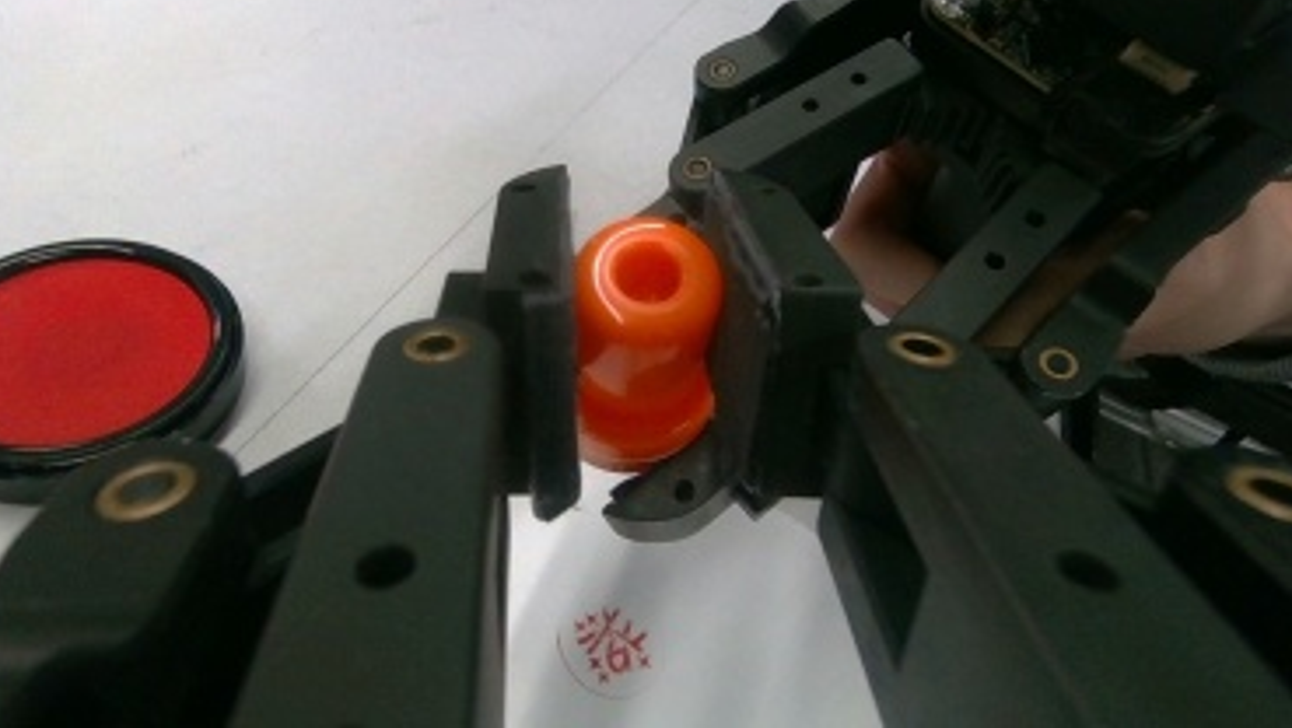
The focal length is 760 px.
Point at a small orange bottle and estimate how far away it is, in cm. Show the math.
Position in the image: (649, 281)
Opposite edges: (647, 218), (647, 463)
Size in the image = 463 - 218 = 245 px
True size ~ 3.3 cm
Distance from the camera = focal length * true size / size in the image = 760 * 3.3 / 245 = 10.2 cm
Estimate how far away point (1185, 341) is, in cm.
15.8
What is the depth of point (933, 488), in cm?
5.8
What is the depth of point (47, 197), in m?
0.214
